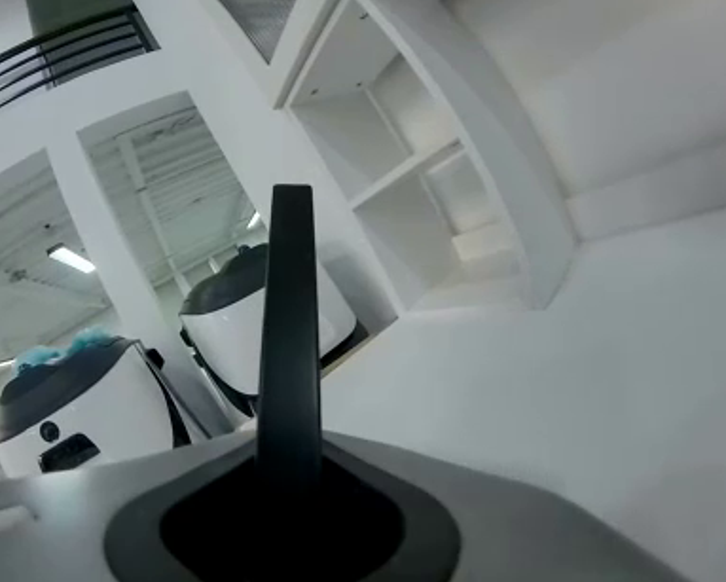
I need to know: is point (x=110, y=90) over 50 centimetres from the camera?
Yes.
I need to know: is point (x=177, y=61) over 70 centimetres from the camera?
Yes.
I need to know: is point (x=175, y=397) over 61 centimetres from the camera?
Yes.
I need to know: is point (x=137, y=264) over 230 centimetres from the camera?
No.
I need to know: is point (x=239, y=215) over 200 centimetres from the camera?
Yes.
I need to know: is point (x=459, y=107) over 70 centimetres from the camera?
No.
